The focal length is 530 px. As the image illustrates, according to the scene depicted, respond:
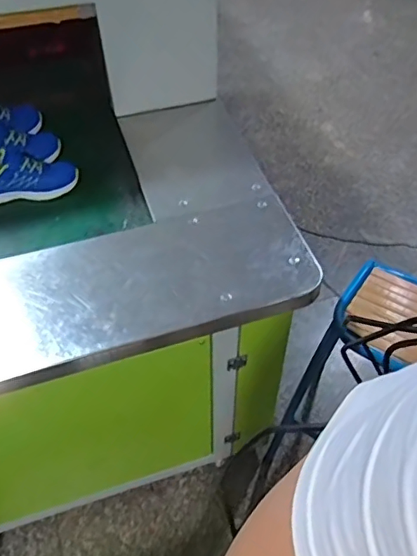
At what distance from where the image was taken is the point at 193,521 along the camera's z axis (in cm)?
136.5

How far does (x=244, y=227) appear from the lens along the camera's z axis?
999 mm

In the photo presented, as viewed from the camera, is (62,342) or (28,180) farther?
(28,180)

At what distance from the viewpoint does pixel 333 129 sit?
2.490 m

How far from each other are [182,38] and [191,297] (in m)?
0.585

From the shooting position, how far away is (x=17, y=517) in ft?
4.131

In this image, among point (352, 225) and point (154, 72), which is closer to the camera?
point (154, 72)

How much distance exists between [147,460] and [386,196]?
1.410m

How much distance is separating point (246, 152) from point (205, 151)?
0.305 feet

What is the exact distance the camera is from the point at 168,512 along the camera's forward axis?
1.365 metres

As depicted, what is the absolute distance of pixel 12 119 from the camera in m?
1.230

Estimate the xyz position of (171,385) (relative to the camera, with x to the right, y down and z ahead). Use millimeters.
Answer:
(-87, 256, 1276)

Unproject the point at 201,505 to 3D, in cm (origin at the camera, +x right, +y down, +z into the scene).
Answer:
(-1.7, 59.2, 139.3)

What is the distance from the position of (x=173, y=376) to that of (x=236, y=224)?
44.4cm

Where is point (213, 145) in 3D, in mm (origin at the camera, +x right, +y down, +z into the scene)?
(11, -289, 1164)

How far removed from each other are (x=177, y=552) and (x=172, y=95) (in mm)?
1096

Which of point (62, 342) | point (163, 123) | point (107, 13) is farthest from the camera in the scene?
point (163, 123)

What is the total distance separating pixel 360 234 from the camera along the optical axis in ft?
6.556

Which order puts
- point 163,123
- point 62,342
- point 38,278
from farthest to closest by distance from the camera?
point 163,123, point 38,278, point 62,342

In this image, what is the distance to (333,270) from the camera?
1855mm

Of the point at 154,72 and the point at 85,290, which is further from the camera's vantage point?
the point at 154,72

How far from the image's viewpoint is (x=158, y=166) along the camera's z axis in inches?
43.37

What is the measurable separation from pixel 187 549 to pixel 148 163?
0.939 m
